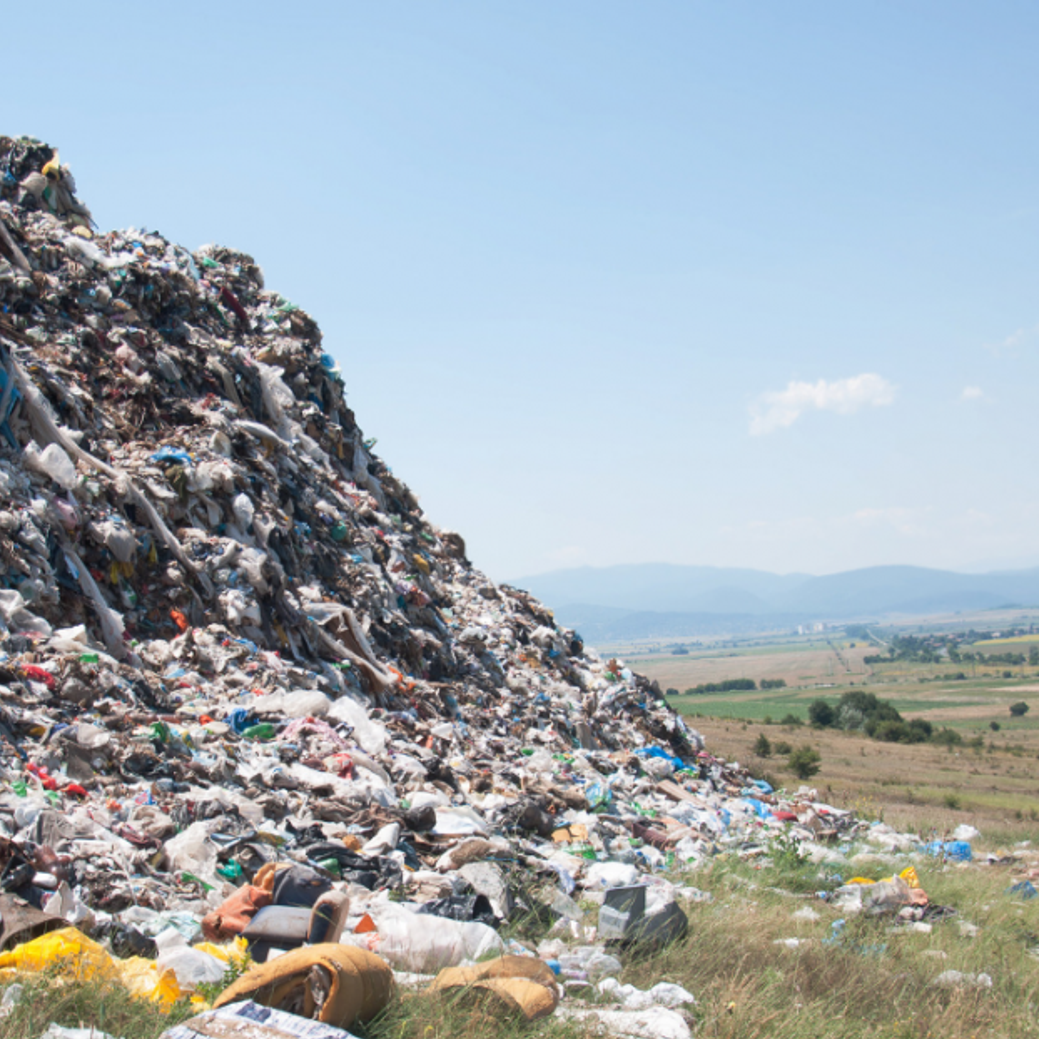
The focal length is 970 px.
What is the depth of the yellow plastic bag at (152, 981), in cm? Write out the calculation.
Endpoints: (115, 965), (182, 996)
Physical size ≈ 31.4 cm
Apparent size = sqrt((182 - 115)^2 + (996 - 965)^2) = 74 px
Distance = focal length * physical size / apparent size = 970 * 31.4 / 74 = 411.6 cm
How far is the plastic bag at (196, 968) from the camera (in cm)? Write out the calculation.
Endpoints: (159, 953), (220, 981)
Physical size ≈ 29.8 cm
Apparent size = sqrt((220 - 159)^2 + (981 - 953)^2) = 67 px
Distance = focal length * physical size / apparent size = 970 * 29.8 / 67 = 431.4 cm
